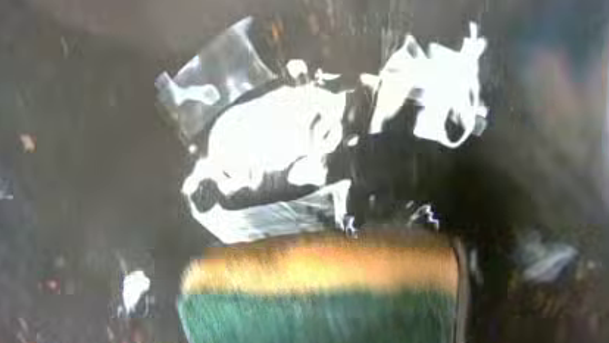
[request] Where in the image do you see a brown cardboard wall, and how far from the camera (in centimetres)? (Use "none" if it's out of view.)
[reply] none
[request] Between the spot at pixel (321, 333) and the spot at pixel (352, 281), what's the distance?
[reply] approx. 1.0cm
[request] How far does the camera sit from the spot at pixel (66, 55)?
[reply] approx. 11.4cm
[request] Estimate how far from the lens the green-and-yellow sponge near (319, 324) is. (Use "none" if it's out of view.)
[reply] approx. 7.7cm
